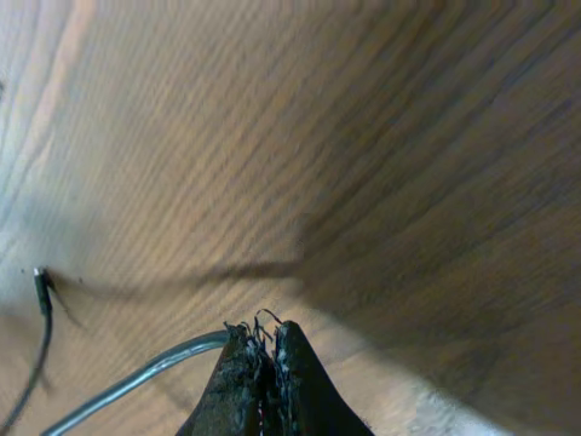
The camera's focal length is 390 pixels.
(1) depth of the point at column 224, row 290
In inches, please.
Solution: 5.4 inches.
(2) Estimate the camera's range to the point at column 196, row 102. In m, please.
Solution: Somewhere near 0.131 meters.
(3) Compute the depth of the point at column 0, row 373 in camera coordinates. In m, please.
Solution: The depth is 0.317 meters.
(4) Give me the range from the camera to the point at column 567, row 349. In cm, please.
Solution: It's about 8.2 centimeters away.
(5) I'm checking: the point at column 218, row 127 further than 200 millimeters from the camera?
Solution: no
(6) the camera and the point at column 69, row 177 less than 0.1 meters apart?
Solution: no
